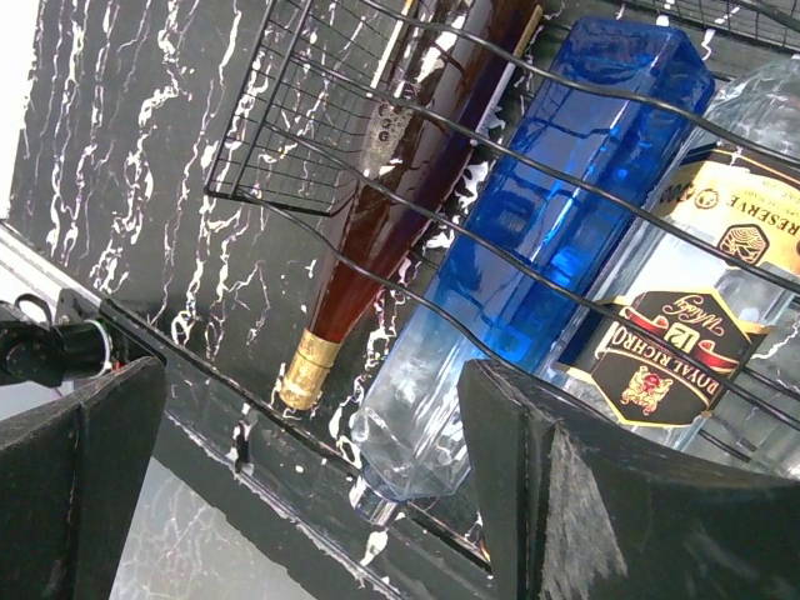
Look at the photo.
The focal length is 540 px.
After a horizontal mirror of the image, is the faceted blue bottle @ (x=606, y=140) found to the right or left of the dark bottle @ (x=440, y=71)?
Answer:
Left
Would it be wrong to say the faceted blue bottle @ (x=606, y=140) is in the right half of the picture?
Answer:
No
Turning the photo 90 degrees so its left edge becomes the bottom, would the dark bottle @ (x=440, y=71) be below or above the gripper?
Answer:
Above
